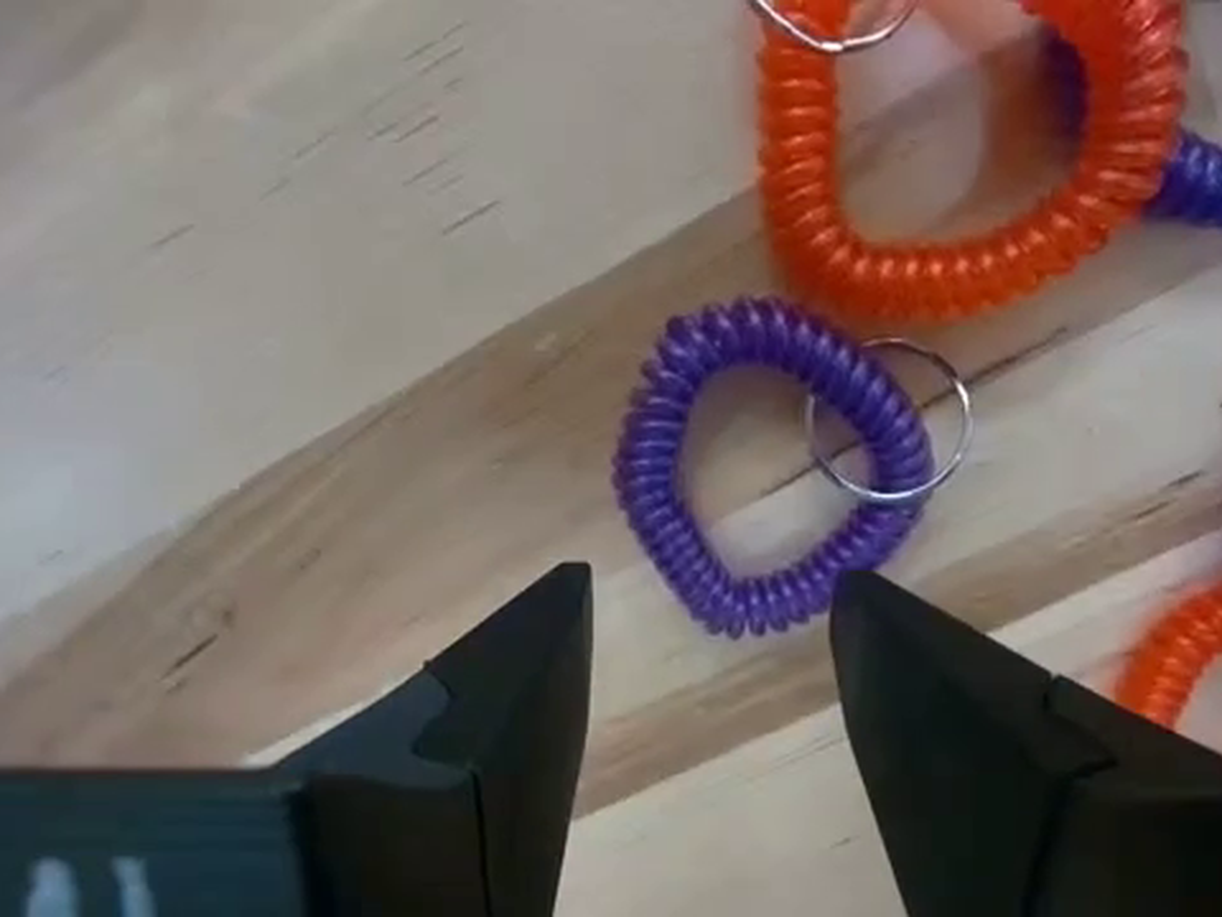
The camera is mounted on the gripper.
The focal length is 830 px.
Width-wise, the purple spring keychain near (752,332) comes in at 4.8 centimeters.
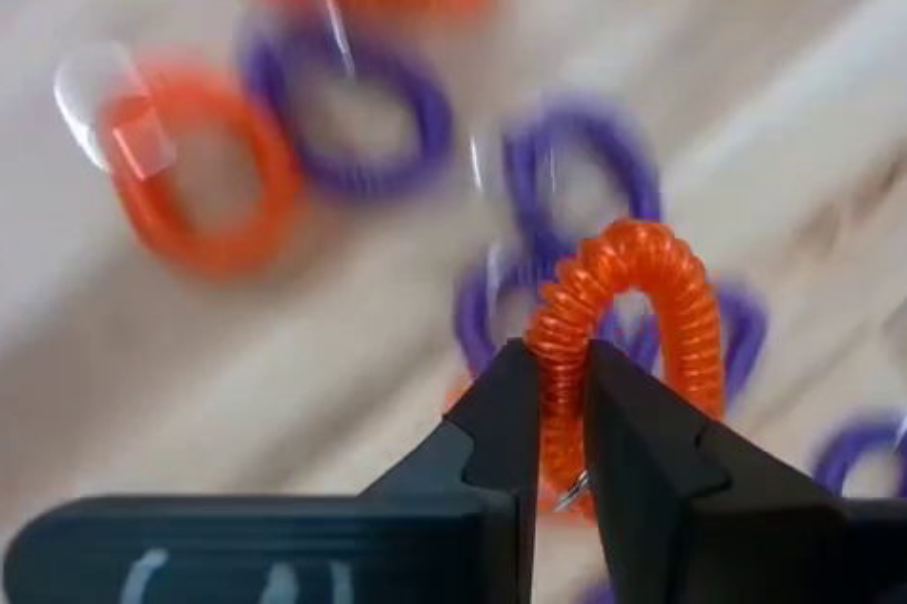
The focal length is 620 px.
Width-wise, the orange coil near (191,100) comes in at 5.4 centimeters.
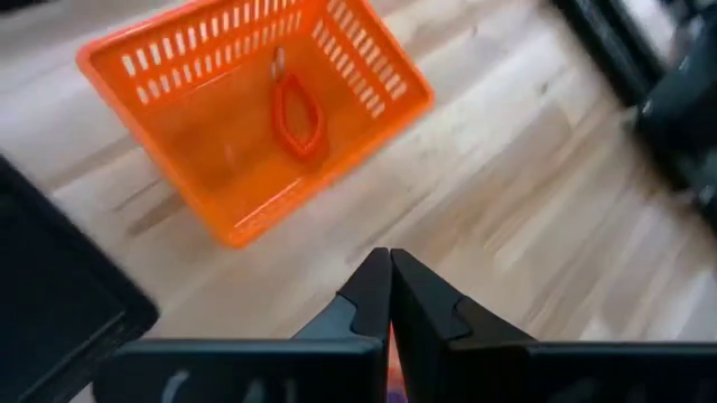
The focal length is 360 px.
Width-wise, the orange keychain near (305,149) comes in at 3.2 centimeters.
